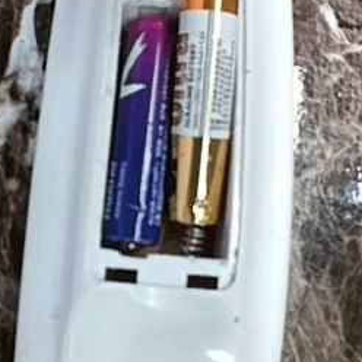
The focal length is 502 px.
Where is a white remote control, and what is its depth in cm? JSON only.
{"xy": [152, 355], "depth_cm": 7.9}
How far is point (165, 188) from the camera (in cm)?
8.7
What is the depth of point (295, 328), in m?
0.101
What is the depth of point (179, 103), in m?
0.086
